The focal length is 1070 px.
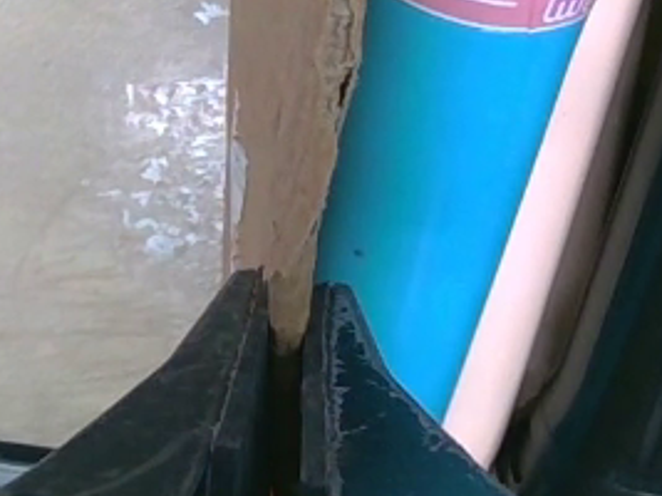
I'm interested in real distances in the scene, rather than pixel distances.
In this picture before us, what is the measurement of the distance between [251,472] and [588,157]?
0.394ft

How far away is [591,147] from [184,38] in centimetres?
13.2

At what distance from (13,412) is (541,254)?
8.08 inches

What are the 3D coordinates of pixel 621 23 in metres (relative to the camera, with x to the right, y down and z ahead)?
(0.049, -0.038, 0.176)

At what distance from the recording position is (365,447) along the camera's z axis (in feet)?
0.29

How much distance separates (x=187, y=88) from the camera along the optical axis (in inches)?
11.40

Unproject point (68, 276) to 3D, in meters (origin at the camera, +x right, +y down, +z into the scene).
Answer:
(-0.077, 0.007, 0.319)

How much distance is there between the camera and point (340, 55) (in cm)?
11.0

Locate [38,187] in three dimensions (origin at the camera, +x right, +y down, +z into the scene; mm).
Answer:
(-83, -18, 306)

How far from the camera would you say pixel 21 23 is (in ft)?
0.93

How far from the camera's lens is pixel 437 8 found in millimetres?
138

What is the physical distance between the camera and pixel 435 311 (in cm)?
17.7

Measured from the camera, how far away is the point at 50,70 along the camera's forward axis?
289 millimetres

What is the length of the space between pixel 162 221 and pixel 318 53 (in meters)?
0.20

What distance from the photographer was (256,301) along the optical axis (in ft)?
0.41

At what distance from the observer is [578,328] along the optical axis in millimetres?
222
